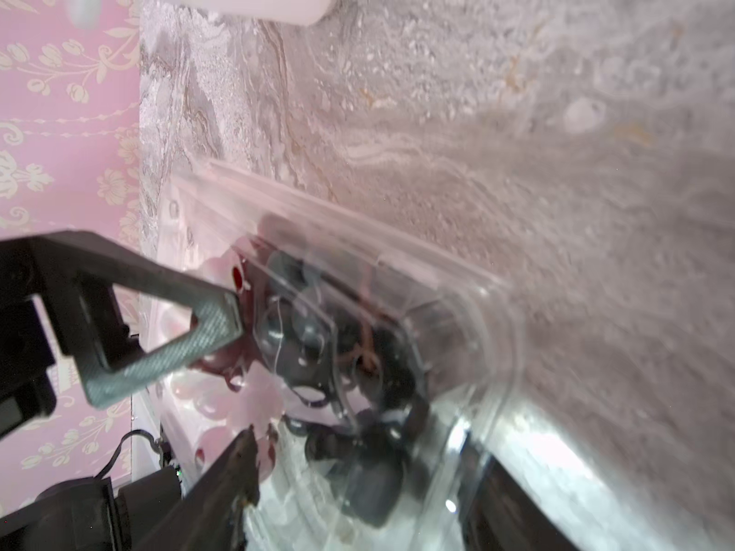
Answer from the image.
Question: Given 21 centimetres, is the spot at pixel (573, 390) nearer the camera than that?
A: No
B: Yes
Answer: B

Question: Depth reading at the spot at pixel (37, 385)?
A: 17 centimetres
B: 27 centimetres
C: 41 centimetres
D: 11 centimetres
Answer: D

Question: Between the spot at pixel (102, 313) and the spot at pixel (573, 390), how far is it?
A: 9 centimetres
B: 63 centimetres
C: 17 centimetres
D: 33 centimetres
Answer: C

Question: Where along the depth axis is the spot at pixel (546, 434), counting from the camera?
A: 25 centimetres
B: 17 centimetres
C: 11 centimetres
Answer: C

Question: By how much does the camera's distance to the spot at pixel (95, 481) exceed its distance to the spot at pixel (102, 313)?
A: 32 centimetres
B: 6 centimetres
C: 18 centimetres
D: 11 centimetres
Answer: C

